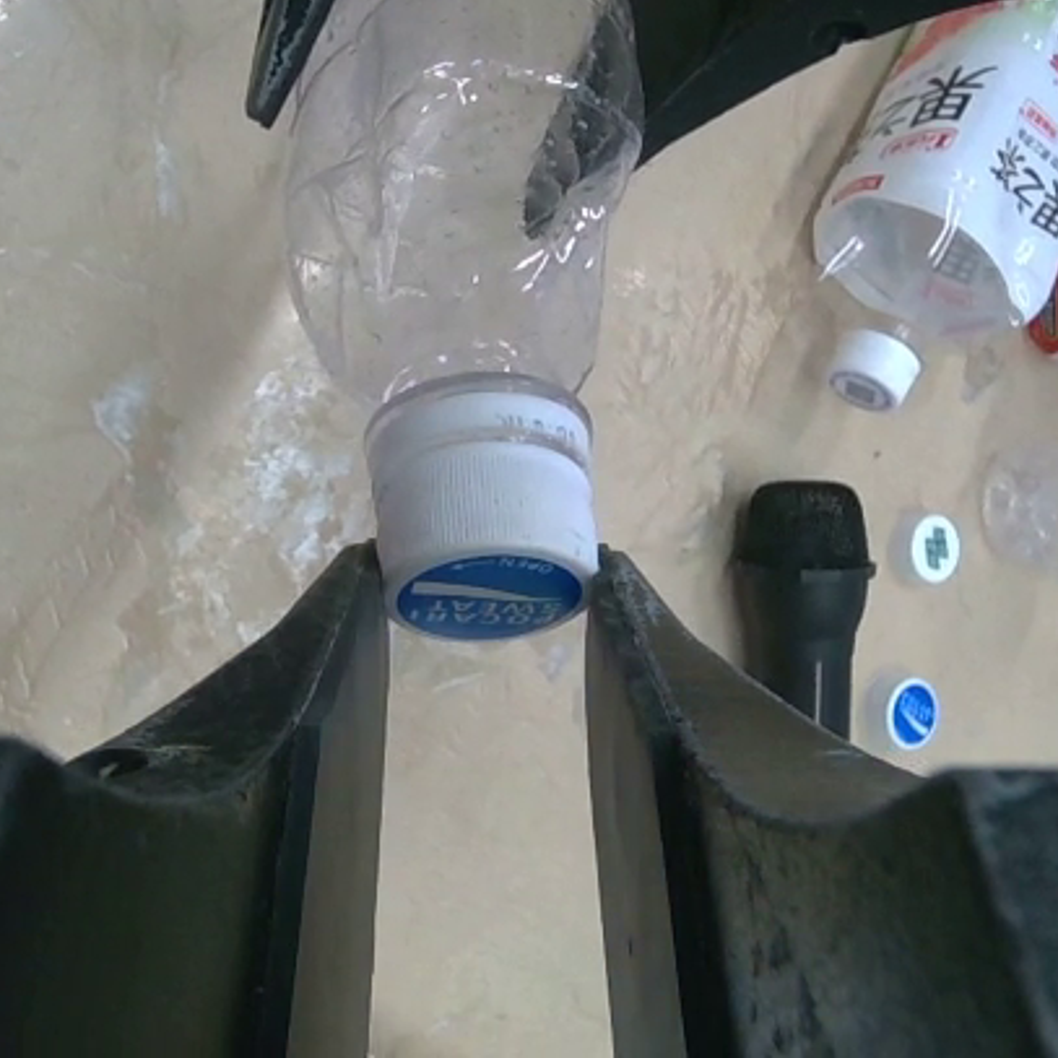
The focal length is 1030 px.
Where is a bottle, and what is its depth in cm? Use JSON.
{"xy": [469, 89], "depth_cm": 14.4}
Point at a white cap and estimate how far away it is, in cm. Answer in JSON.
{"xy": [482, 471], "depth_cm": 12.9}
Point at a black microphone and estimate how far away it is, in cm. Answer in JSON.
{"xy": [804, 570], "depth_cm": 35.7}
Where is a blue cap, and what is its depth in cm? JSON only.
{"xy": [913, 705], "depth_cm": 41.9}
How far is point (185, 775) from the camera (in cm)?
3.4
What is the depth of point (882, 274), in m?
0.397
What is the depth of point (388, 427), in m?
0.138
